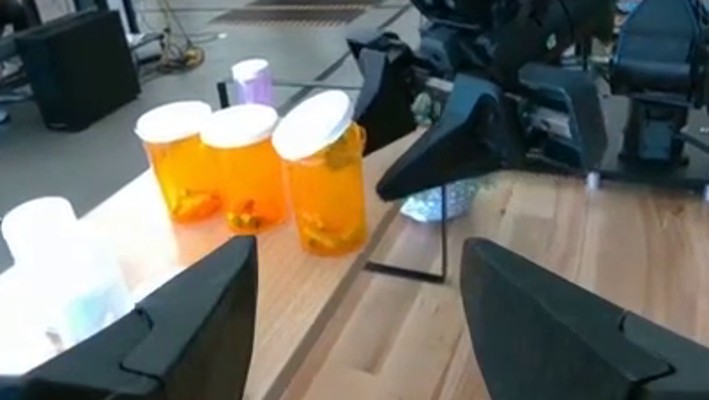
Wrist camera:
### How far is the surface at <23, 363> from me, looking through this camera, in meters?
roughly 0.262 m

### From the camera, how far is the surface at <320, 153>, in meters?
roughly 0.290 m

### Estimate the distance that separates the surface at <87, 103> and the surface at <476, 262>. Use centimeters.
roughly 362.4 cm

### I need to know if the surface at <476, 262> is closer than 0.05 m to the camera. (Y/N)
N

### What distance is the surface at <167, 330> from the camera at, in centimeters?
roughly 6.8 cm

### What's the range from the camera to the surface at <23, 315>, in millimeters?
roughly 292 mm

